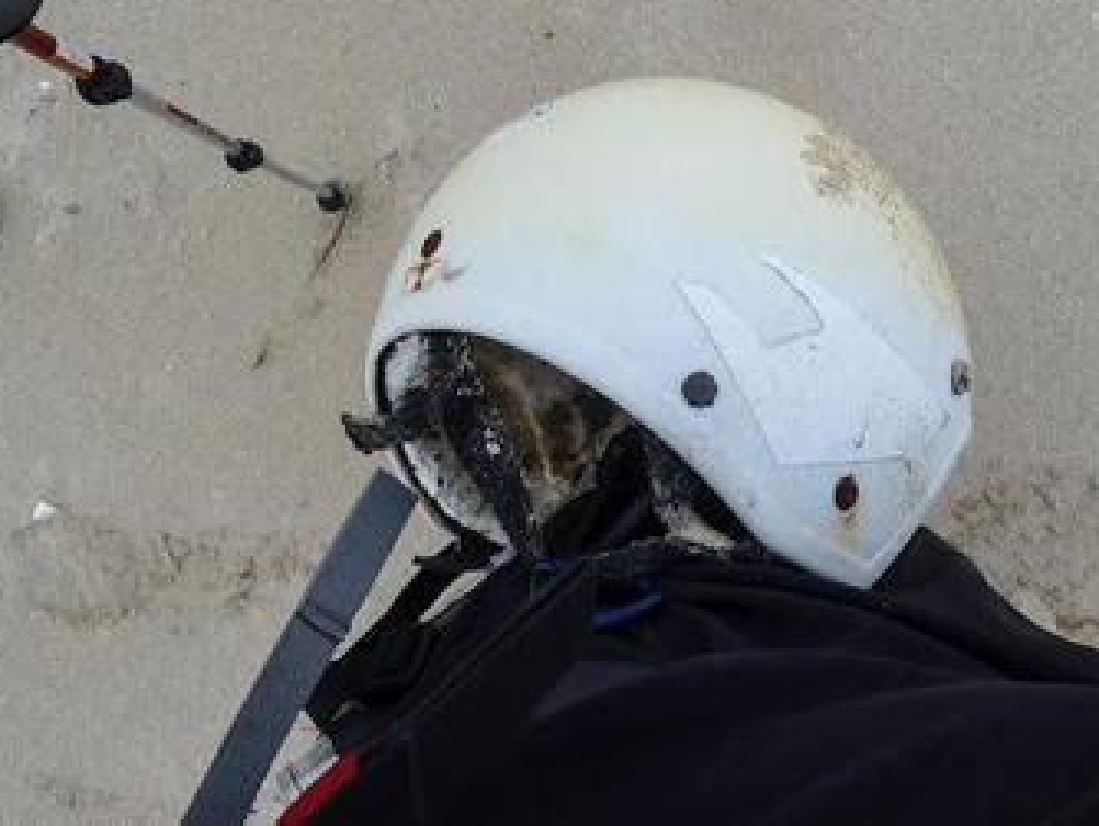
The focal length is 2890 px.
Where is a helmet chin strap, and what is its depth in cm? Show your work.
Location: (465, 436)
Edge pixels: (419, 386), (544, 554)
Span in the image = √((544 - 419)² + (554 - 386)²) = 209 px
True span ≈ 9.7 cm
Depth = focal length × true span / span in the image = 2890 × 9.7 / 209 = 134.1 cm
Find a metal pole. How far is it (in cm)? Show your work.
Location: (179, 116)
Edge pixels: (21, 34), (347, 205)
Span in the image = √((347 - 21)² + (205 - 34)²) = 368 px
True span ≈ 17.9 cm
Depth = focal length × true span / span in the image = 2890 × 17.9 / 368 = 140.6 cm
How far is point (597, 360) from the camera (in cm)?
129.6
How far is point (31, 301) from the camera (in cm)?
172.2
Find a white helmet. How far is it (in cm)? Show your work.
Location: (702, 310)
Edge pixels: (432, 199), (965, 422)
Span in the image = √((965 - 432)² + (422 - 199)²) = 578 px
True span ≈ 26.4 cm
Depth = focal length × true span / span in the image = 2890 × 26.4 / 578 = 132.0 cm
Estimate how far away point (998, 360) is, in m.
1.63
